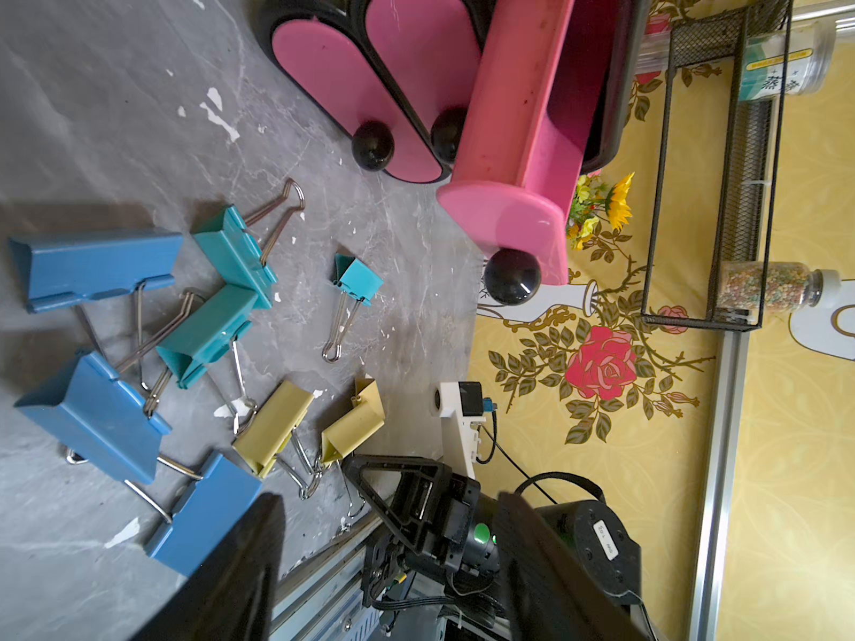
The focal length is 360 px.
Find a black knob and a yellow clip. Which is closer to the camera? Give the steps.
Black knob: pixel (372, 139), depth ≈ 24.4 cm
Yellow clip: pixel (262, 442), depth ≈ 21.8 cm
Comparison: 21.8 < 24.4
Answer: yellow clip
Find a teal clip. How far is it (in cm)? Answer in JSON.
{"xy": [194, 345], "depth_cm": 16.1}
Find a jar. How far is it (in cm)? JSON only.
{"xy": [800, 288], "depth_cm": 45.5}
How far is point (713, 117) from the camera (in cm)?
61.8
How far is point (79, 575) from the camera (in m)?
0.151
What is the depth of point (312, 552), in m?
0.301
